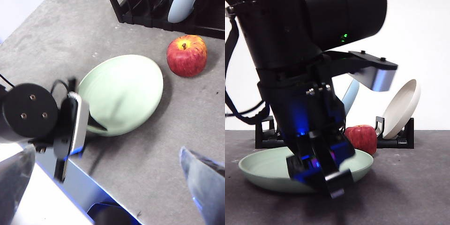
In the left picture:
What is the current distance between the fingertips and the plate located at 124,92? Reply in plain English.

The plate located at 124,92 is located 336 millimetres from the end effector's fingertips.

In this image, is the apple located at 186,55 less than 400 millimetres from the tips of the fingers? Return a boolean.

True

